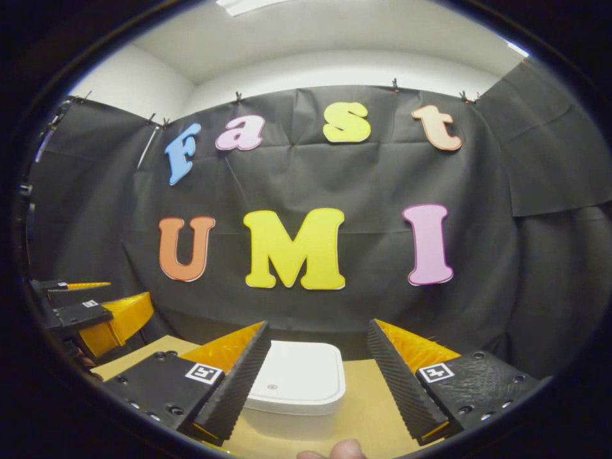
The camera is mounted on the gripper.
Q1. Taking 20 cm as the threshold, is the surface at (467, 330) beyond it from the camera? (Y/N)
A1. Y

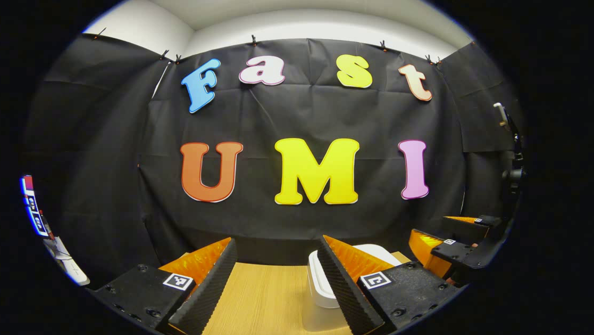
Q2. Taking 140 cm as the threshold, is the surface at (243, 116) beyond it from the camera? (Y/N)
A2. N

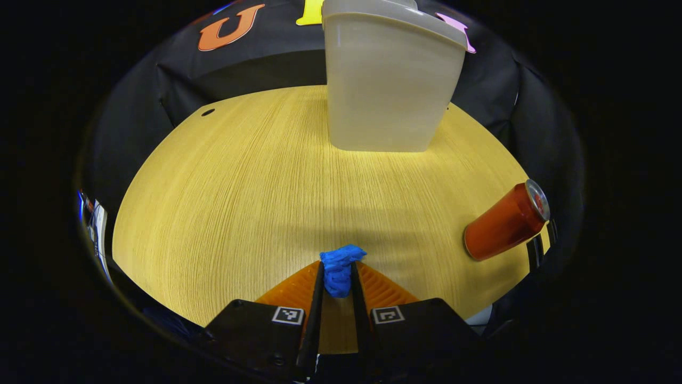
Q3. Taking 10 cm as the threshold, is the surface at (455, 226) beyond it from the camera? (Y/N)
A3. Y

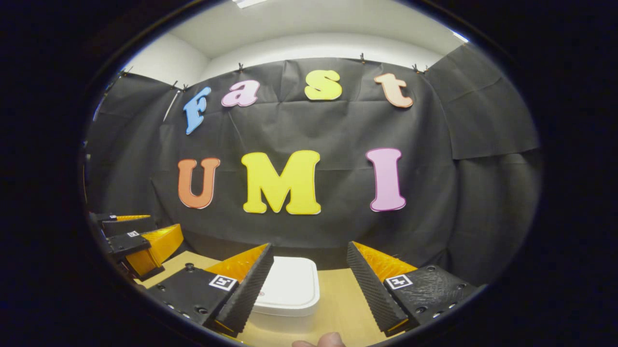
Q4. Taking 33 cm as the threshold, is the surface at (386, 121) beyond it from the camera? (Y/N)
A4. Y

